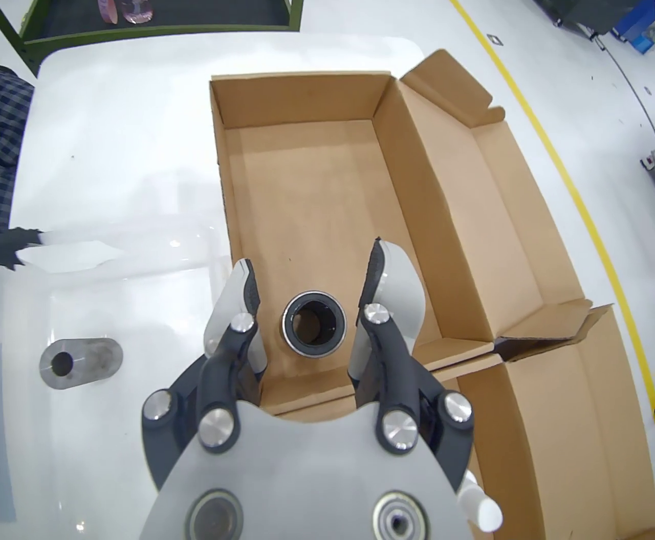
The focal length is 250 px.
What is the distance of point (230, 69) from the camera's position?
0.34 metres

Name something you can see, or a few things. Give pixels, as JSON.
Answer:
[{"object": "black ring", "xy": [314, 324]}]

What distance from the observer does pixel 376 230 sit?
0.30 m

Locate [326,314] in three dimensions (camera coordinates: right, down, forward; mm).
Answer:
(7, 47, 213)

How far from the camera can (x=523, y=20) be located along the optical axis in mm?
1950

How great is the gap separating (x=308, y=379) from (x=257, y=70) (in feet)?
1.36

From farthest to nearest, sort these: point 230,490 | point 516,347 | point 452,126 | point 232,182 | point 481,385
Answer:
point 452,126
point 232,182
point 481,385
point 516,347
point 230,490

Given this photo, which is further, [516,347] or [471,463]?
[471,463]

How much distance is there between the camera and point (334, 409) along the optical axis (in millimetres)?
180

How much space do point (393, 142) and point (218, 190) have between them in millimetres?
225

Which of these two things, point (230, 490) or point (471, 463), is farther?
point (471, 463)

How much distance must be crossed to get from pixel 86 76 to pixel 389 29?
1833 mm

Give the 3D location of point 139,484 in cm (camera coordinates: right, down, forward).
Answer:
(-15.9, 20.1, 20.2)

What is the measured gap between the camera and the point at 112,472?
20.1cm

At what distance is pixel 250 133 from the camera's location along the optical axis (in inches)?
12.13

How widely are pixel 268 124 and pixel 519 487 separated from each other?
0.47 m

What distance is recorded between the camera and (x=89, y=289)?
9.30 inches

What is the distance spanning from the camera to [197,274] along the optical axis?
0.26m
